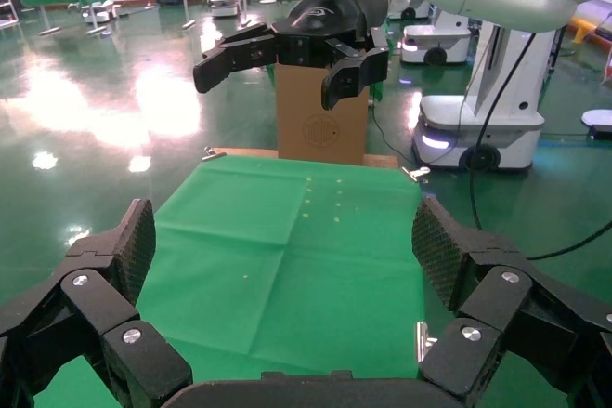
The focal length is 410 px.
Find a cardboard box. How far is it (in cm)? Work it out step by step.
Location: (320, 134)
Endpoints: (277, 111), (367, 118)
Apparent size = sqrt((367 - 277)^2 + (118 - 111)^2) = 90 px
Physical size: about 39.3 cm
Depth = focal length * physical size / apparent size = 410 * 39.3 / 90 = 179.0 cm
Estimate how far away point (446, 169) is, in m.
2.231
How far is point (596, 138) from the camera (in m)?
2.514
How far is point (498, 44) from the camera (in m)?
1.870
